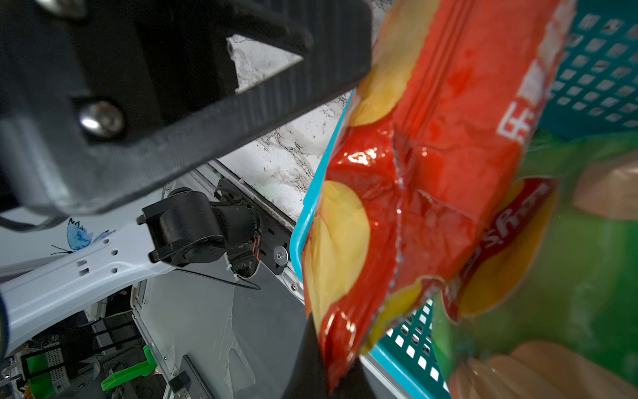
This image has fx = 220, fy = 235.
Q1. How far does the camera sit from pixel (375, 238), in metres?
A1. Approximately 0.067 metres.

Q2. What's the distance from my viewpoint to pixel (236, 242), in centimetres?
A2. Somewhere near 34.3 centimetres.

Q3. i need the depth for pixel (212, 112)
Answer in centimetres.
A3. 4.8 centimetres from the camera.

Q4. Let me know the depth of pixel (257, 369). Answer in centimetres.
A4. Maybe 40.6 centimetres.

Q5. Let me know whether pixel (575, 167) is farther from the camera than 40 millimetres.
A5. yes

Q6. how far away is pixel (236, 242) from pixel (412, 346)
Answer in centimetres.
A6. Straight line: 26.3 centimetres.

